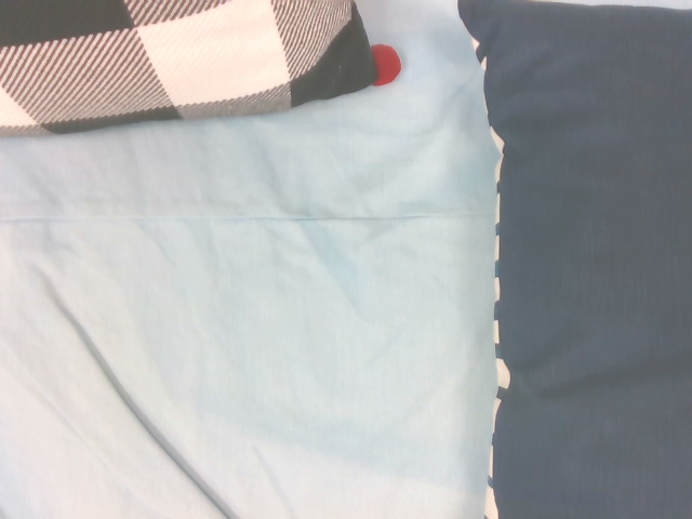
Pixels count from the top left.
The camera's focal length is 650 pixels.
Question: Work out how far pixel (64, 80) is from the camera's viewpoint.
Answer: roughly 34.2 cm

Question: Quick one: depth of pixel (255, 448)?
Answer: roughly 40.2 cm

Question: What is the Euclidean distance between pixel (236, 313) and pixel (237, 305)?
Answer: roughly 0.5 cm

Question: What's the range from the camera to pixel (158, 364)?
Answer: roughly 41.5 cm

